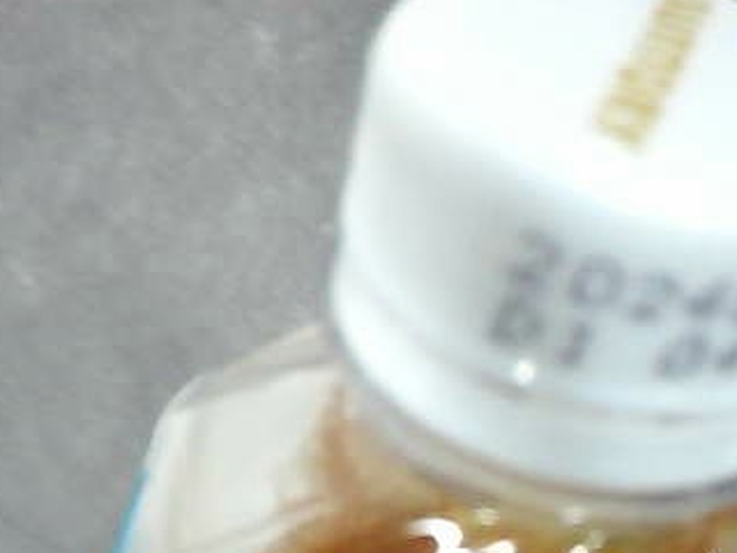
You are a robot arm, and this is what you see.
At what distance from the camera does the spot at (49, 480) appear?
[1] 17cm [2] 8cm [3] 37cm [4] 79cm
[3]
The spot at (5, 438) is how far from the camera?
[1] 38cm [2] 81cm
[1]
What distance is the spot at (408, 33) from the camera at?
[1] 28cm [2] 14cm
[1]
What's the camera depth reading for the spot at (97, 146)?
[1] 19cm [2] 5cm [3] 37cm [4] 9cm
[3]
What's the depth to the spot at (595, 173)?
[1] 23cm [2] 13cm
[1]
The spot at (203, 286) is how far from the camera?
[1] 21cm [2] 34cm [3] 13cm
[2]
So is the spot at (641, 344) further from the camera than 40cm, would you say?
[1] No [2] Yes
[1]
